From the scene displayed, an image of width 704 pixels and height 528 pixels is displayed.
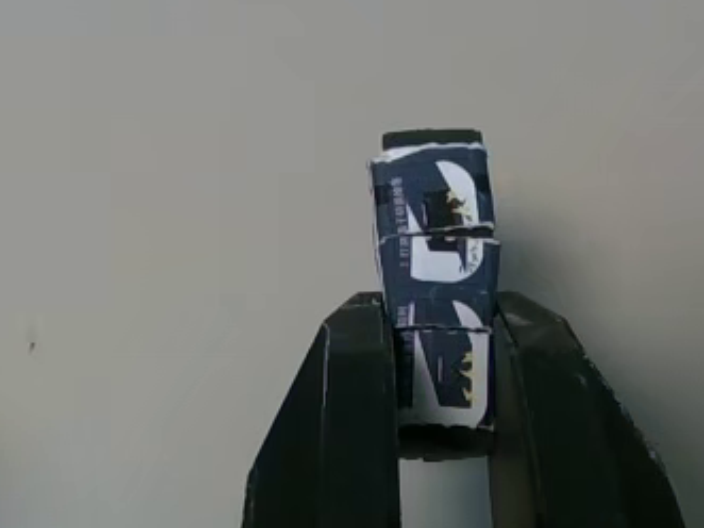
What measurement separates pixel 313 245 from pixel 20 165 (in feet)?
0.21

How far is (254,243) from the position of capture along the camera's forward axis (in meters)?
0.16

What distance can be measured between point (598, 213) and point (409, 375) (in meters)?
0.07

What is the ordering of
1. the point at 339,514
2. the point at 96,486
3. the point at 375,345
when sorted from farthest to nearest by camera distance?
the point at 96,486 → the point at 375,345 → the point at 339,514

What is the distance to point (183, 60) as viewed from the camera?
6.99 inches

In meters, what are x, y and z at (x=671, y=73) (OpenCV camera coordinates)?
(0.063, -0.038, 0.165)

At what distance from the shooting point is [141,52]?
0.589ft

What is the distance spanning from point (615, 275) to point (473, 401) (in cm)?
5.6

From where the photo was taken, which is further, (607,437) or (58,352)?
(58,352)

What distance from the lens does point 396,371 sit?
110mm

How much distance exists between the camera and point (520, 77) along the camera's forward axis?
168mm

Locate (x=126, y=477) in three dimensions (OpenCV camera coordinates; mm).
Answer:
(-40, 38, 148)

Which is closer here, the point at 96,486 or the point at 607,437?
the point at 607,437

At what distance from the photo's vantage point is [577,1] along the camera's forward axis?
0.17 meters

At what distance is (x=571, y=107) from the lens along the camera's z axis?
0.17m

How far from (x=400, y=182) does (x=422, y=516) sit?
59mm

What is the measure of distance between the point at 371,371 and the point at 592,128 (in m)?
0.09

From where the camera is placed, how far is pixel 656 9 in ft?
0.56

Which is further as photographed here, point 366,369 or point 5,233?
point 5,233

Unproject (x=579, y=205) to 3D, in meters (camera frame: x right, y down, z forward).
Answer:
(0.043, -0.011, 0.157)

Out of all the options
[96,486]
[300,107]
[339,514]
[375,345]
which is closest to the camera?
[339,514]

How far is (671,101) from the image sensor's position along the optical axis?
0.535ft
